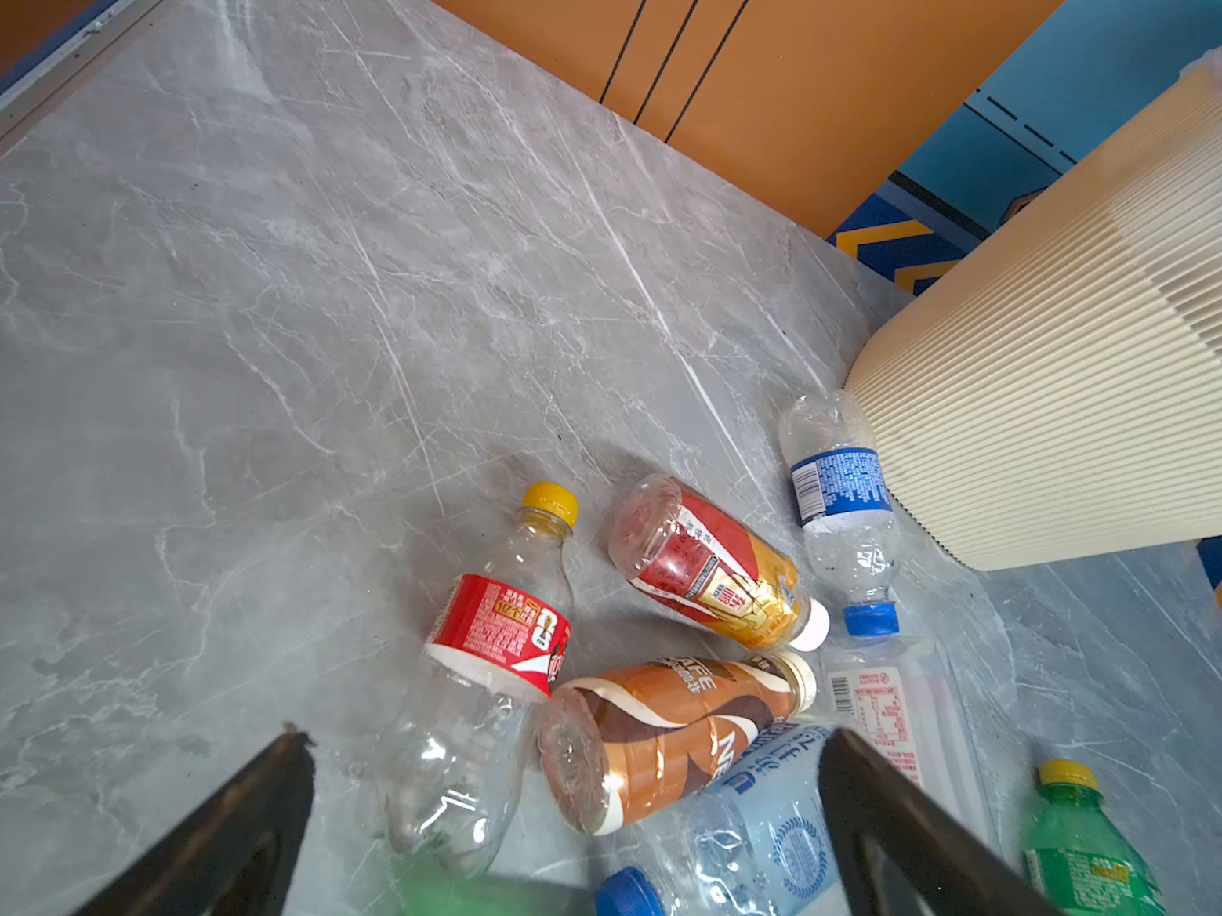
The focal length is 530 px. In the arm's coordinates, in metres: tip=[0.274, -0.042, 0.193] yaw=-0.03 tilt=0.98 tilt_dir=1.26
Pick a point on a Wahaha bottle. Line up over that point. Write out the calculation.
Wahaha bottle: at (448, 752)
Going straight down, the gripper lands at: (433, 753)
Error right in the image ≈ 0.005 m
Error up in the image ≈ 0.000 m
Image right, in the arm's axes = (cos(yaw), sin(yaw)) = (cos(-0.03), sin(-0.03)) = (1.000, -0.030)
Image up, in the arm's axes = (-sin(yaw), cos(yaw)) = (0.030, 1.000)
Move = error right × image right + error up × image up = 0.005 × (1.000, -0.030) + 0.000 × (0.030, 1.000) = (0.005, 0.000) m
New position = tip + move = (0.274, -0.042) + (0.005, 0.000) = (0.279, -0.042) m
Distance to move = √(0.005² + 0.000²) = 0.005 m
Lined up to begin with (within 0.02 m)? 0.005 < 0.02, so yes
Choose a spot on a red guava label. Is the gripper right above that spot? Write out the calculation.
Red guava label: at (501, 624)
Going straight down, the gripper lands at: (433, 753)
Error right in the image ≈ 0.023 m
Error up in the image ≈ 0.046 m
Image right, in the arm's axes = (cos(yaw), sin(yaw)) = (cos(-0.03), sin(-0.03)) = (1.000, -0.030)
Image up, in the arm's axes = (-sin(yaw), cos(yaw)) = (0.030, 1.000)
Move = error right × image right + error up × image up = 0.023 × (1.000, -0.030) + 0.046 × (0.030, 1.000) = (0.024, 0.045) m
New position = tip + move = (0.274, -0.042) + (0.024, 0.045) = (0.298, 0.003) m
Distance to move = √(0.024² + 0.045²) = 0.051 m
Lined up (within 0.02 m)? 0.051 ≥ 0.02, so no
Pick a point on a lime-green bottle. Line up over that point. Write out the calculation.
Lime-green bottle: at (1086, 867)
Going straight down, the gripper lands at: (433, 753)
Error right in the image ≈ 0.410 m
Error up in the image ≈ -0.064 m
Image right, in the arm's axes = (cos(yaw), sin(yaw)) = (cos(-0.03), sin(-0.03)) = (1.000, -0.030)
Image up, in the arm's axes = (-sin(yaw), cos(yaw)) = (0.030, 1.000)
Move = error right × image right + error up × image up = 0.410 × (1.000, -0.030) + (-0.064) × (0.030, 1.000) = (0.408, -0.076) m
New position = tip + move = (0.274, -0.042) + (0.408, -0.076) = (0.682, -0.118) m
Distance to move = √(0.408² + (-0.076)²) = 0.415 m
Lined up to begin with (within 0.02 m)? 0.415 ≥ 0.02, so no
